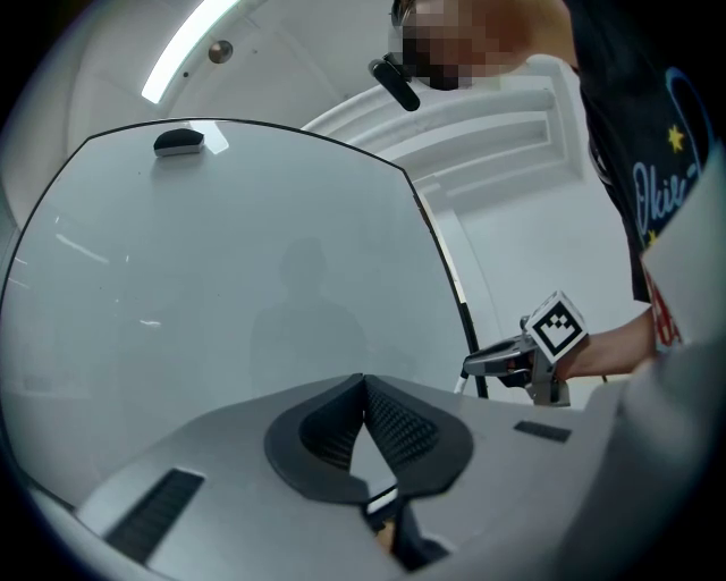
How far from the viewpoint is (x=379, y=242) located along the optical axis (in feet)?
1.238

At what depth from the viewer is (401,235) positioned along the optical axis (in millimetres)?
429

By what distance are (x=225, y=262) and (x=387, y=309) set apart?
0.935 feet

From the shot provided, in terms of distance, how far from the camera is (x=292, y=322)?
0.233 meters

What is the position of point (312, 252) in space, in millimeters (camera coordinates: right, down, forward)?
(-87, -67, 286)

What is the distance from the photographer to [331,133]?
649 mm

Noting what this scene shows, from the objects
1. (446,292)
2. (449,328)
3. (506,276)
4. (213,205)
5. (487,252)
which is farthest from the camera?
(487,252)

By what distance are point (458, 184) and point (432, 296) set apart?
83.3 cm

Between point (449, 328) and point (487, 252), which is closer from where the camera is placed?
point (449, 328)

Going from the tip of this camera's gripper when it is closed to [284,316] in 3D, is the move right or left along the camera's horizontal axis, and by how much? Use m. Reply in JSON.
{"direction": "left", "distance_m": 0.120}

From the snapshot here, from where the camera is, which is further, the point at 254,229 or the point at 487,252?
the point at 487,252

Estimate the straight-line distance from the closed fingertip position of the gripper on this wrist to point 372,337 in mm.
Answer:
182

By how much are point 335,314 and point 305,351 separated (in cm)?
7.3

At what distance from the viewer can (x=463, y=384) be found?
0.262m

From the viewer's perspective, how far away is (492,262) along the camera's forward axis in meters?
0.685

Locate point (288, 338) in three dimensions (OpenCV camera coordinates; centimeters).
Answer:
(-10.3, 6.7, 22.4)

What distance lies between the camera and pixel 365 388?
0.099 m

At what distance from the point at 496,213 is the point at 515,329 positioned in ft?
1.892

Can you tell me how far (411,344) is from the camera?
32.6 cm

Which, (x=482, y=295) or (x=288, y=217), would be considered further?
(x=482, y=295)

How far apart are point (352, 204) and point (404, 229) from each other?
0.159 m

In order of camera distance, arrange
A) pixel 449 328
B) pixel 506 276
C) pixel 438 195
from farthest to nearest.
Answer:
pixel 438 195 > pixel 506 276 > pixel 449 328

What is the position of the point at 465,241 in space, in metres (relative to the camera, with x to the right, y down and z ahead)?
(0.493, -0.239, 0.729)

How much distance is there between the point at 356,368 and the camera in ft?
0.844

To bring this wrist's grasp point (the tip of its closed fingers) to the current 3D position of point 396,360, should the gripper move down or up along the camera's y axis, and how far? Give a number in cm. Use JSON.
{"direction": "down", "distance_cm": 7.4}

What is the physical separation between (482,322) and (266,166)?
0.910 meters

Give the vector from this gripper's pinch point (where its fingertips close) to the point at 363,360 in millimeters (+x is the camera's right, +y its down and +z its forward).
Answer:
(-6, 60, 157)
